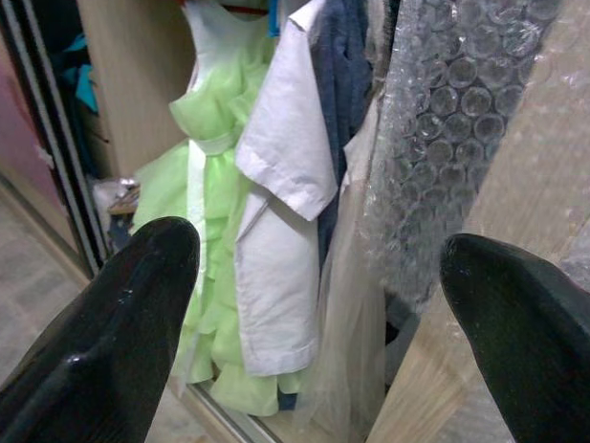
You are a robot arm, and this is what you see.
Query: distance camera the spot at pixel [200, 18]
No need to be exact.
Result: 48 centimetres
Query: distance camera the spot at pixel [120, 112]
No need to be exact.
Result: 86 centimetres
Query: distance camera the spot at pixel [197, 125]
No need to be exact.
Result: 56 centimetres
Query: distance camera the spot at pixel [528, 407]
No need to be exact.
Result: 7 centimetres
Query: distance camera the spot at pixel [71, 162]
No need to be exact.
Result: 82 centimetres
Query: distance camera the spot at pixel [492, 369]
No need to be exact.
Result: 8 centimetres
